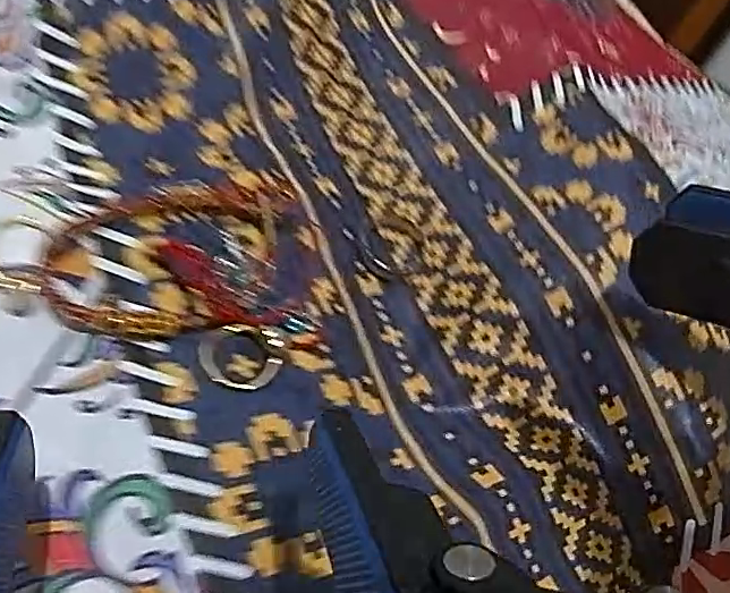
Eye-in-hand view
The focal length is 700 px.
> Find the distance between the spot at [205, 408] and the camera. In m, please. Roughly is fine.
0.17 meters
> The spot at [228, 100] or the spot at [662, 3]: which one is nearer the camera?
The spot at [228, 100]
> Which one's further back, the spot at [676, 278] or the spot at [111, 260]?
The spot at [111, 260]
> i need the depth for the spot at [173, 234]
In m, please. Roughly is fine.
0.19 meters
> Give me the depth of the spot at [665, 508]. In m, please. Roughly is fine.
0.19 meters
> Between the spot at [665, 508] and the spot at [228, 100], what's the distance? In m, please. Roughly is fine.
0.19 meters
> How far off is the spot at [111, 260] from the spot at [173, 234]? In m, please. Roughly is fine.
0.02 meters
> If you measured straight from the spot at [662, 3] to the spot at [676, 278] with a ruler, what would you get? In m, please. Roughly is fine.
1.83 meters
